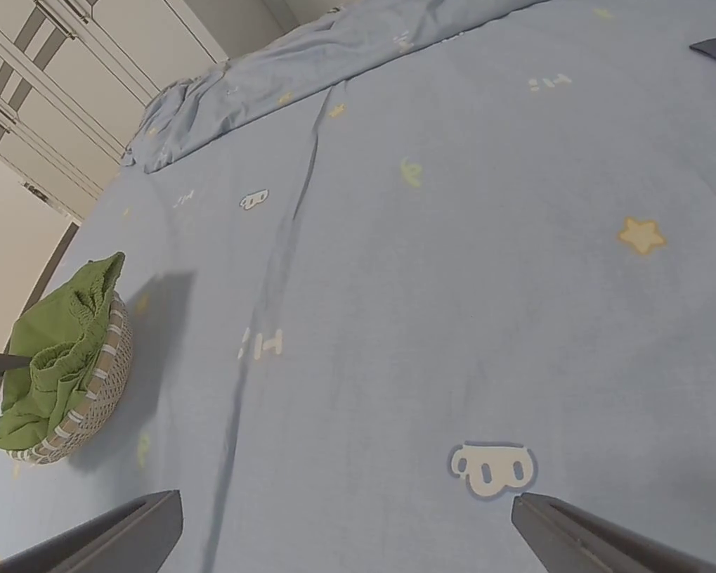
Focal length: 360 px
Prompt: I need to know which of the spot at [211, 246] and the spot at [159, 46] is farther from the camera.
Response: Of the spot at [211, 246] and the spot at [159, 46], the one sitting further away is the spot at [159, 46].

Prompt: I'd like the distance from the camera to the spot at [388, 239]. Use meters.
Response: In this image, the depth of the spot at [388, 239] is roughly 0.340 meters.

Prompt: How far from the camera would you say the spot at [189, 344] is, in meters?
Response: The spot at [189, 344] lies at roughly 0.387 meters from the camera.

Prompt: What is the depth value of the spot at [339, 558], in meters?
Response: From the viewpoint of this photo, the spot at [339, 558] is 0.200 meters away.

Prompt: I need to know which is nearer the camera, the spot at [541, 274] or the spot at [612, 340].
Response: In this photo, of the spot at [541, 274] and the spot at [612, 340], the one closer to the camera is the spot at [612, 340].

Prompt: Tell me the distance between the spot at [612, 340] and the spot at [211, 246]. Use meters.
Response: A straight line from the spot at [612, 340] to the spot at [211, 246] would be 0.468 meters long.

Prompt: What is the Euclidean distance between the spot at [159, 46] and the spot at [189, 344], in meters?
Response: Straight-line distance, the spot at [159, 46] to the spot at [189, 344]: 1.247 meters.

